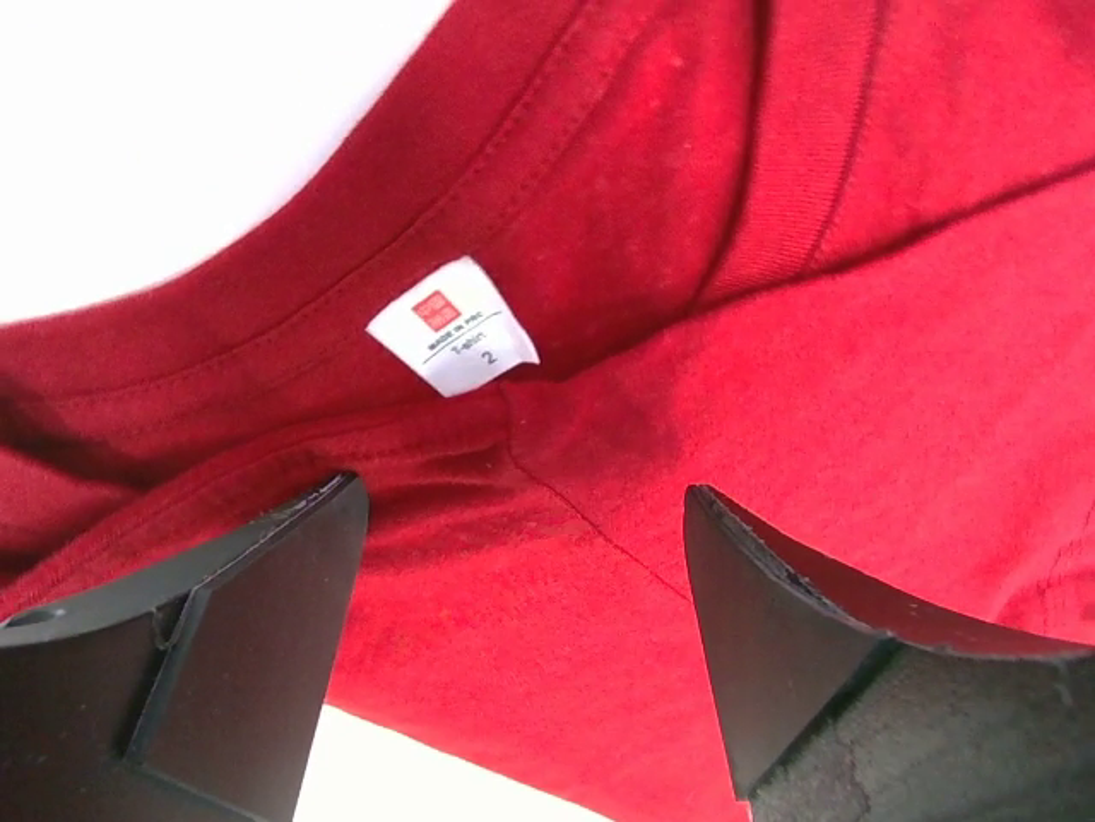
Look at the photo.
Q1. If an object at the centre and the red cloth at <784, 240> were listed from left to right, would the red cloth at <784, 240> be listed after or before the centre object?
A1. after

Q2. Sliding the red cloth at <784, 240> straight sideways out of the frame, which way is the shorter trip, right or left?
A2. right

